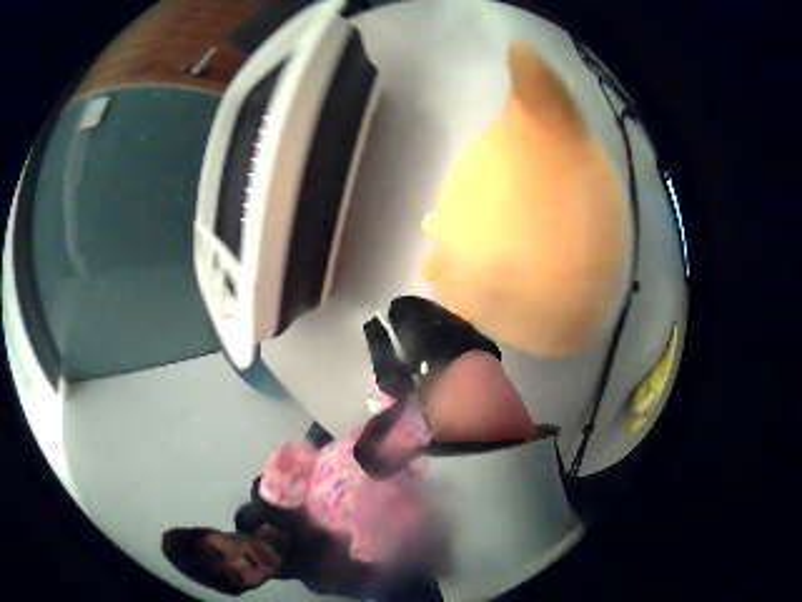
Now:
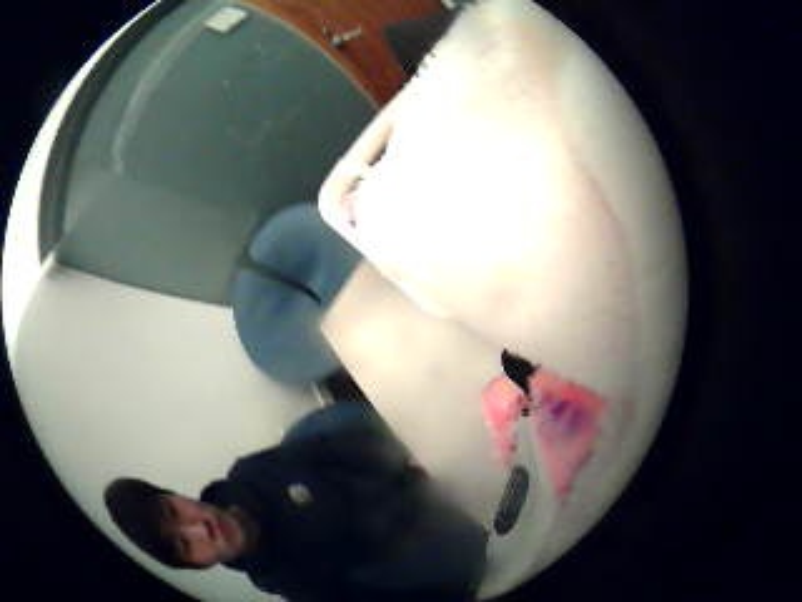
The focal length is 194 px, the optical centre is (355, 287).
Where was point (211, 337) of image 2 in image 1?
[214, 381]
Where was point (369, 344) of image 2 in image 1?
[291, 363]
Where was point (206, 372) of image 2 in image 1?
[222, 414]
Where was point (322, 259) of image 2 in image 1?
hidden
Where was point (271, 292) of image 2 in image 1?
hidden
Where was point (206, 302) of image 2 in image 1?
[198, 351]
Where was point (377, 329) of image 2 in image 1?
[289, 347]
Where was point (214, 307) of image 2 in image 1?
[207, 352]
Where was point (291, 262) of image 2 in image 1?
hidden
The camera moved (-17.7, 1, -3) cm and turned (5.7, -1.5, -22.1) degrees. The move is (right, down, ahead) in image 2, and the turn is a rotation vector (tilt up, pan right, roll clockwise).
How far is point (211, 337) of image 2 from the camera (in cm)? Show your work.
Same point in image 1: (214, 381)
Lens distortion: too large to triangulate
Depth ≈ 103.0 cm
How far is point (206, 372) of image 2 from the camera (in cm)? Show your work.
Same point in image 1: (222, 414)
Lens distortion: too large to triangulate
Depth ≈ 84.7 cm
